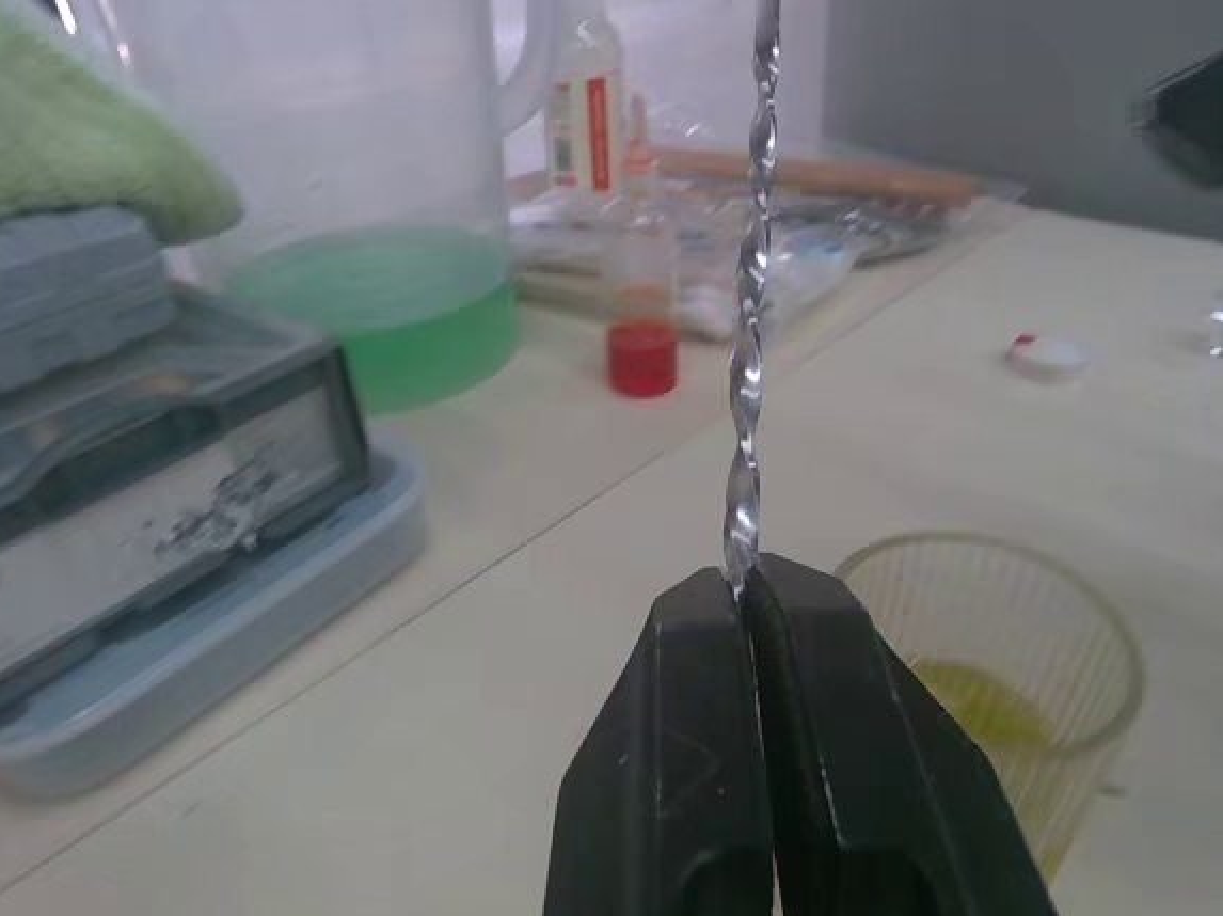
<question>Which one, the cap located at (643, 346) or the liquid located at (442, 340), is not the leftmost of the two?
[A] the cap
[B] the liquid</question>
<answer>[A] the cap</answer>
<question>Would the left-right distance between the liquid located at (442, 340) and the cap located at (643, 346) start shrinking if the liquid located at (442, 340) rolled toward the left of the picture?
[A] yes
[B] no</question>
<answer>[B] no</answer>
